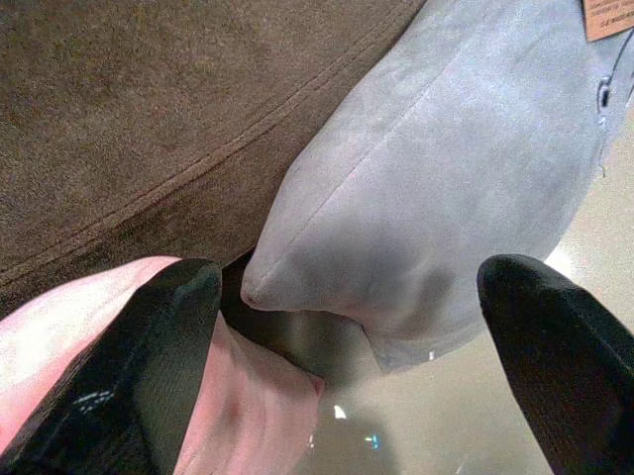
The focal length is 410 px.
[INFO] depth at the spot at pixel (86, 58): 15 centimeters
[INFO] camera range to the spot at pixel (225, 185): 18 centimeters
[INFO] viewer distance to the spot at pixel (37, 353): 12 centimeters
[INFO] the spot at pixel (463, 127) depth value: 15 centimeters
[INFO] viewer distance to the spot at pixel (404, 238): 15 centimeters
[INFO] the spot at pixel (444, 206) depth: 15 centimeters
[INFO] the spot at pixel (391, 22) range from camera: 19 centimeters
